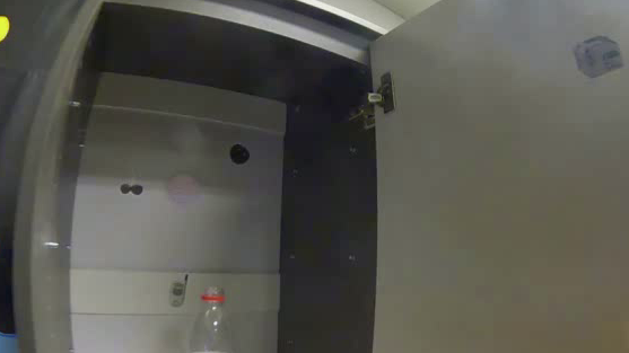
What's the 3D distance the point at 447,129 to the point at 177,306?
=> Around 471 millimeters.
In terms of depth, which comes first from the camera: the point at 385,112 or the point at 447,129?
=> Looks like the point at 447,129.
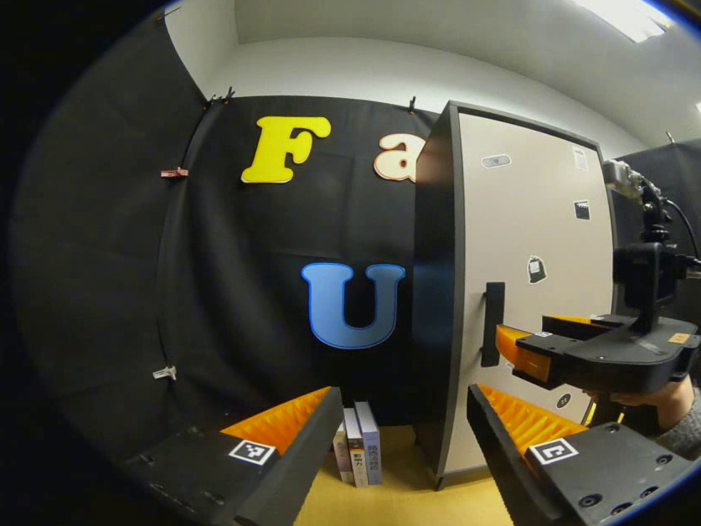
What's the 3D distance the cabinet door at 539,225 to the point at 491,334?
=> Around 226 millimeters.
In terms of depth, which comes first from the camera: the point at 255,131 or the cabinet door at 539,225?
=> Looks like the cabinet door at 539,225.
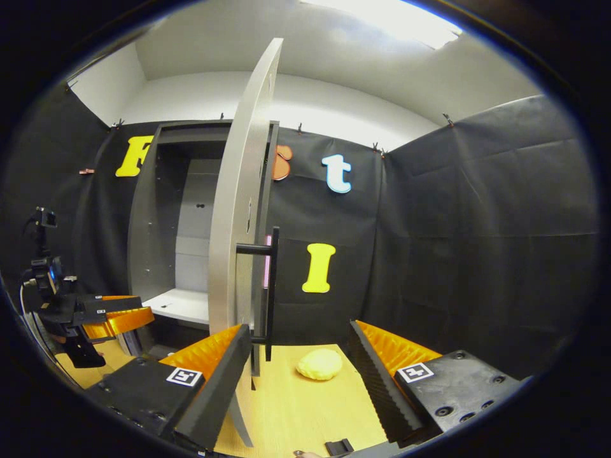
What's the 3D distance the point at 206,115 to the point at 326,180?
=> Around 866 millimeters.
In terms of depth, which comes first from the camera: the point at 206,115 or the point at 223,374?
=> Looks like the point at 223,374.
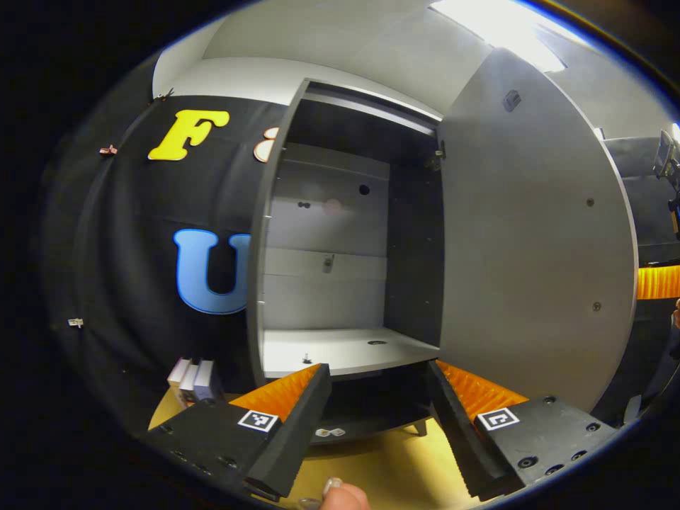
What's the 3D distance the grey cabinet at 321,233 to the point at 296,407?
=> Around 563 millimeters.
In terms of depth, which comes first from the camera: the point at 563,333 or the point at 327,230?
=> Looks like the point at 563,333.
